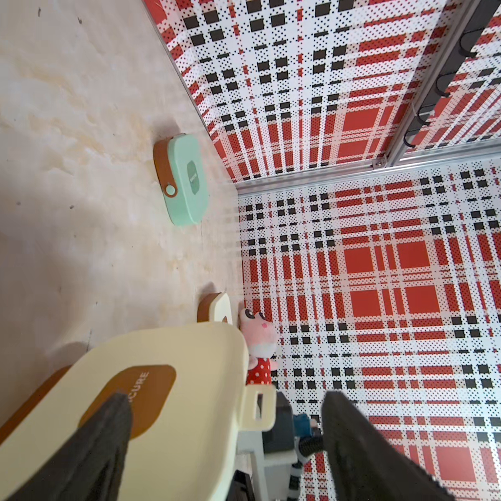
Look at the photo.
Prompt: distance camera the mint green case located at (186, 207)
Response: 13.9 inches

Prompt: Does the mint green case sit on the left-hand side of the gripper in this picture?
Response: yes

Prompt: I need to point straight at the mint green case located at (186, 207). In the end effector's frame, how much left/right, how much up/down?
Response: 1.9 inches to the left and 1.2 inches down

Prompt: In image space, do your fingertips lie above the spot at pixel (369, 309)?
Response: no

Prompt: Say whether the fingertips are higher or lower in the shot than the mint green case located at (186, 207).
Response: lower

